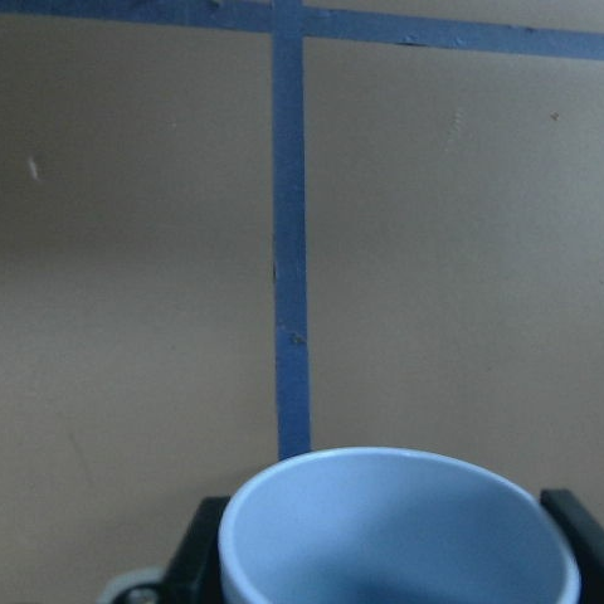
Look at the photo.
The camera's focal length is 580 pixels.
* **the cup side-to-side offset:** 0.5 centimeters left
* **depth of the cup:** 16.3 centimeters
